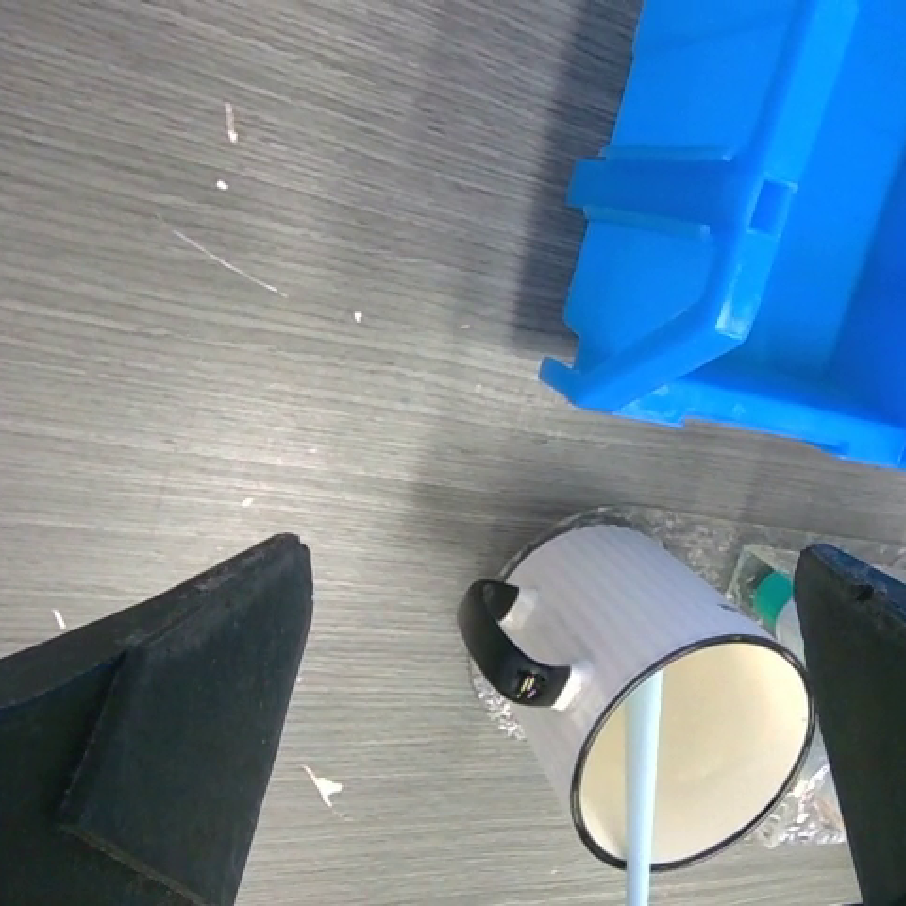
The white mug at (x=727, y=737): nearer than 3 inches to the end effector's fingertips? True or false?
Answer:
False.
